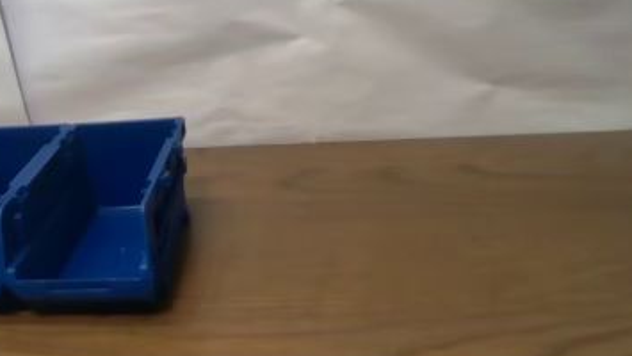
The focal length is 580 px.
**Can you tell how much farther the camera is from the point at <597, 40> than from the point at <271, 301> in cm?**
21.2 cm

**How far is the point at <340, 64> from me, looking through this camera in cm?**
59.1 cm

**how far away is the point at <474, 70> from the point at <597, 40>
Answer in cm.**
11.0 cm

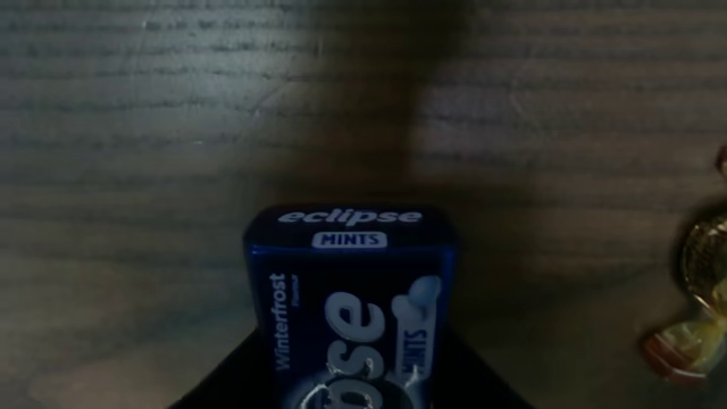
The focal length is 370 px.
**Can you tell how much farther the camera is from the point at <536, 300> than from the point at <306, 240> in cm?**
2.9 cm

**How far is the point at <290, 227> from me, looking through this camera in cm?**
6.7 cm

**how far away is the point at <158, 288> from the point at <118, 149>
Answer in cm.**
3.4 cm

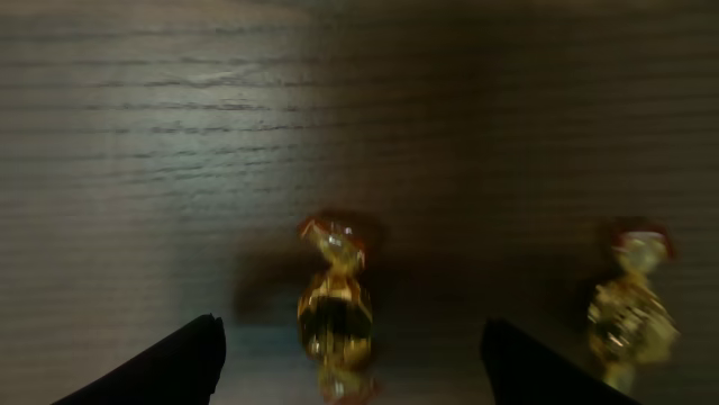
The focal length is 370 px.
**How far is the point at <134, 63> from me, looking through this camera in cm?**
9.6 cm

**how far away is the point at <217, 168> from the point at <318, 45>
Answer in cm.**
4.3 cm

